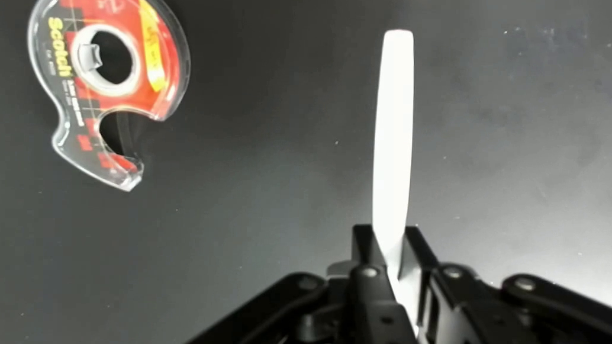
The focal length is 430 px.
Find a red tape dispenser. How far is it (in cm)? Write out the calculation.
Position in the image: (75, 15)
Opposite edges: (45, 90), (184, 90)
Size in pixels = 184 - 45 = 139 px
Physical size ~ 6.0 cm
Depth = focal length * physical size / size in pixels = 430 * 6.0 / 139 = 18.6 cm
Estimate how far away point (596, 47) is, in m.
0.20
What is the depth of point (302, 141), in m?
0.22
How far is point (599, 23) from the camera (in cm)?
19.3
